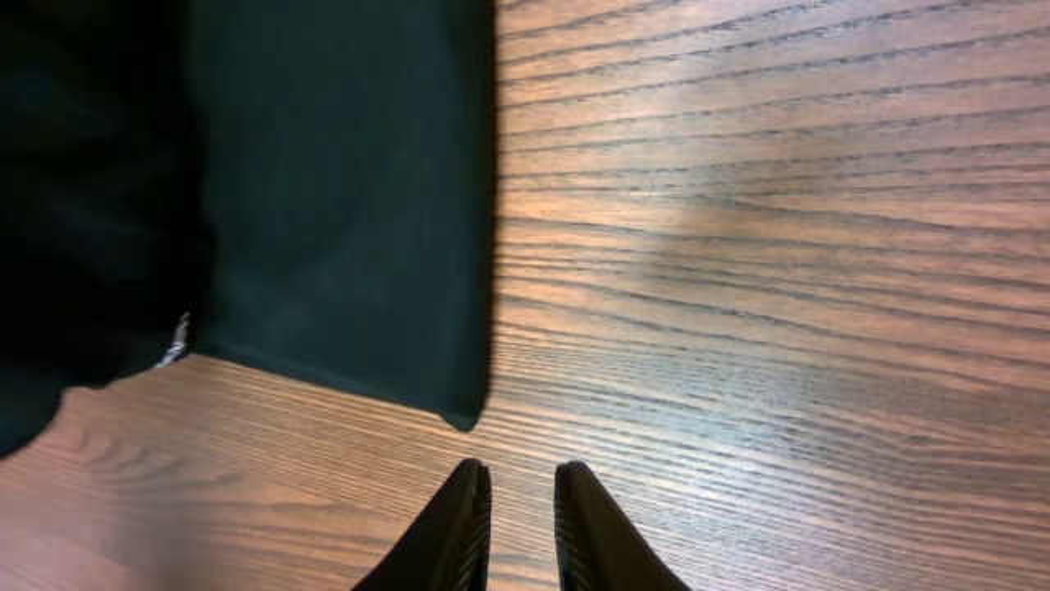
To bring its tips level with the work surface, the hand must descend 0.10 metres.
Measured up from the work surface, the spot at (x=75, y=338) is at 0.06 metres.
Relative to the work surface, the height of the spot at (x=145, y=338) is 0.03 metres.
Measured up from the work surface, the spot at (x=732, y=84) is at 0.00 metres.
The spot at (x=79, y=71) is 0.04 metres above the work surface.
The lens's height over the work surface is 0.18 metres.
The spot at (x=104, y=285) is 0.05 metres above the work surface.
